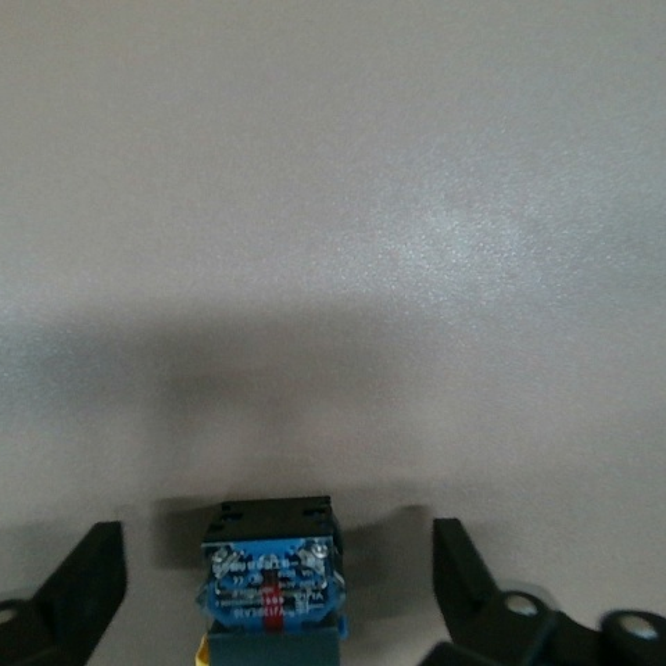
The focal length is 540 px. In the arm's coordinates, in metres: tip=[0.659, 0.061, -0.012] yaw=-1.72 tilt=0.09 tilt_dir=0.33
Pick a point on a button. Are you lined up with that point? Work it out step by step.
Button: pixel (268, 572)
Where the gripper would land: (278, 530)
Offset right in the picture ≈ 0.001 m
Offset up in the picture ≈ 0.003 m
Picture right, in the arm's axes = (cos(yaw), sin(yaw)) = (cos(-1.72), sin(-1.72)) = (-0.149, -0.989)
Picture up, in the arm's axes = (-sin(yaw), cos(yaw)) = (0.989, -0.149)
Move = offset right · picture right + offset up · picture up = 0.001 · (-0.149, -0.989) + 0.003 · (0.989, -0.149) = (0.003, -0.001) m
Goal = tip + move = (0.659, 0.061) + (0.003, -0.001) = (0.662, 0.060) m
Distance to move = √(0.003² + (-0.001)²) = 0.003 m
Lined up (within 0.02 m)? 0.003 < 0.02, so yes
